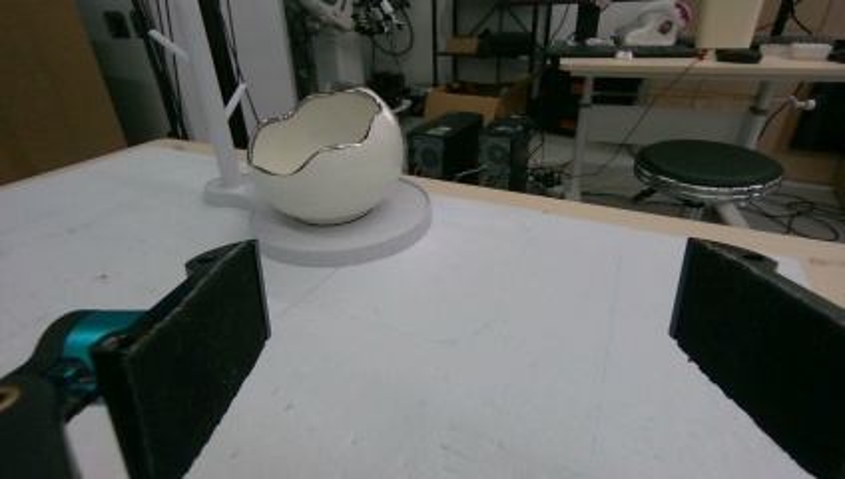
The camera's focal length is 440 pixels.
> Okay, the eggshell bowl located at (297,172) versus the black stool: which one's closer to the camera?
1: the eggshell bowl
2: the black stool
1
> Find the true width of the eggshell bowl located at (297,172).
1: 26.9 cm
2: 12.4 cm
2
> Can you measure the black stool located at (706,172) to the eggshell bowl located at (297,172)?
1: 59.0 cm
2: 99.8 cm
2
